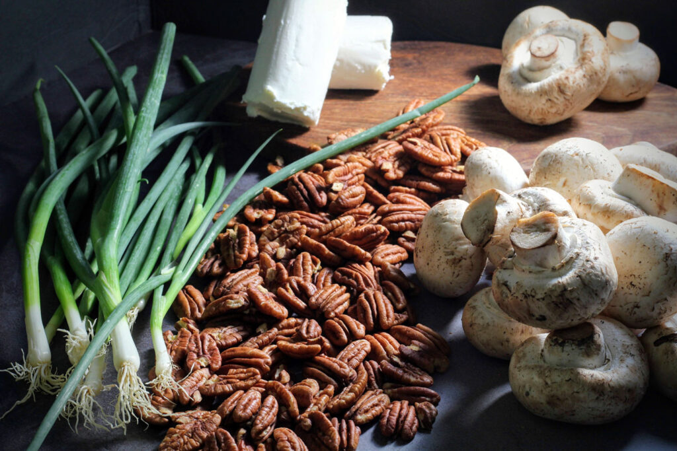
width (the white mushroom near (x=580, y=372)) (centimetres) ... 6
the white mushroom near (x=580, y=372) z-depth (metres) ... 0.38
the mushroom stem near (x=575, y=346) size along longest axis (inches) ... 1
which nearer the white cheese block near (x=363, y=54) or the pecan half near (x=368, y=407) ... pecan half
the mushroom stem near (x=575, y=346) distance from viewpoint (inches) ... 15
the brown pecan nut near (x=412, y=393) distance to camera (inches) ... 16
